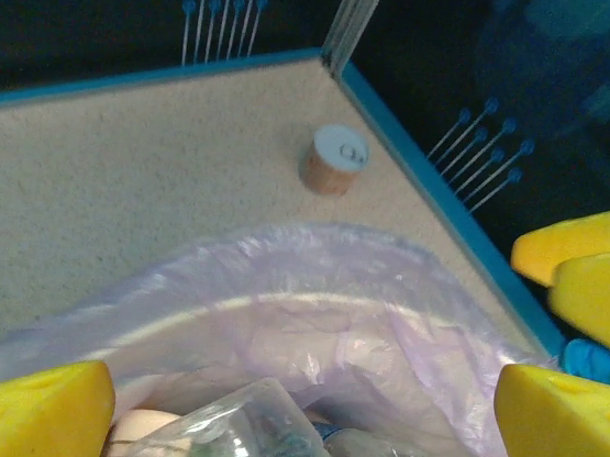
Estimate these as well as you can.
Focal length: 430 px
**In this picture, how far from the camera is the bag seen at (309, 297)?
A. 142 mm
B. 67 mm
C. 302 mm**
A

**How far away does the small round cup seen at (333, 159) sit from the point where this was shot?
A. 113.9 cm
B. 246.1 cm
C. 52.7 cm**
C

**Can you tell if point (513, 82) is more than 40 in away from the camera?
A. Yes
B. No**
B

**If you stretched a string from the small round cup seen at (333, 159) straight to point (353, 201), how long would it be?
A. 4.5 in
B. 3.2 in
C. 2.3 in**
B

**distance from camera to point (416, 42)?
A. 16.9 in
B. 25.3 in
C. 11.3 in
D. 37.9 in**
B

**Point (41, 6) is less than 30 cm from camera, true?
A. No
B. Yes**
A

